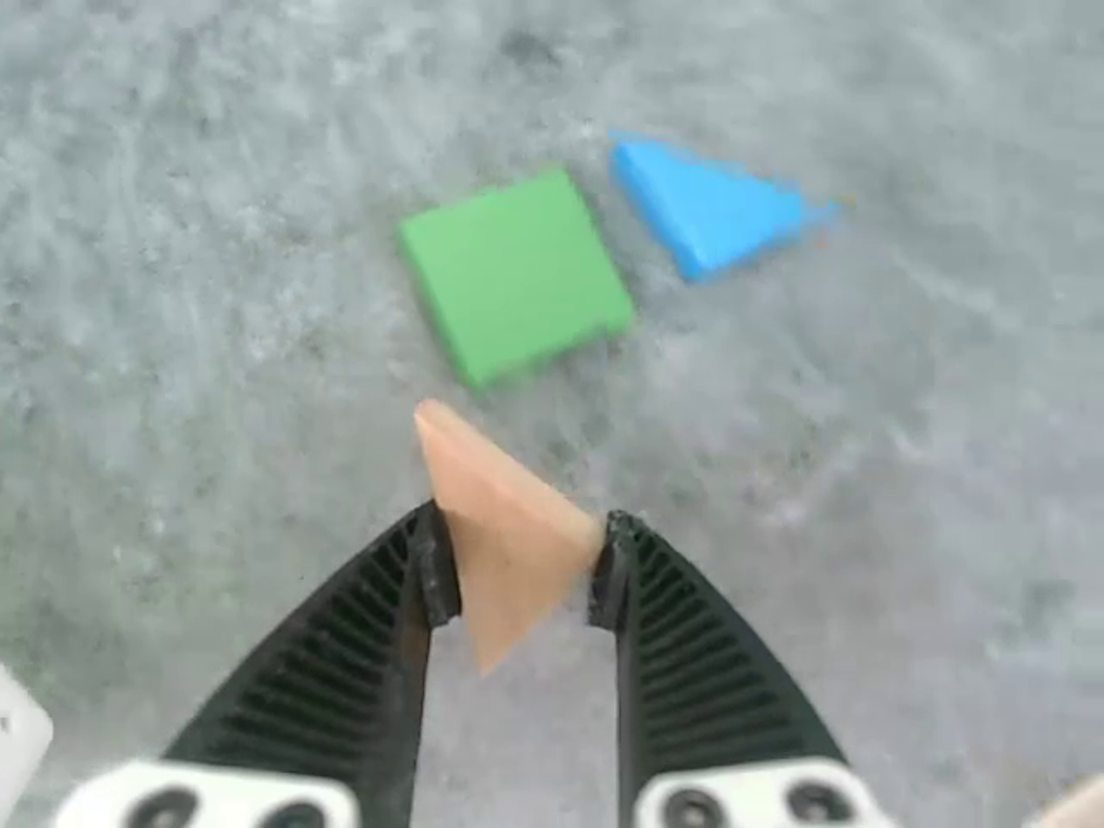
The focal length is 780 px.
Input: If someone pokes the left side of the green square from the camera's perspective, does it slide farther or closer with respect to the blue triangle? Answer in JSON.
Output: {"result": "closer"}
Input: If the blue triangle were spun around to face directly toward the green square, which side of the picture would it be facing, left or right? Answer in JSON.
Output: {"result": "left"}
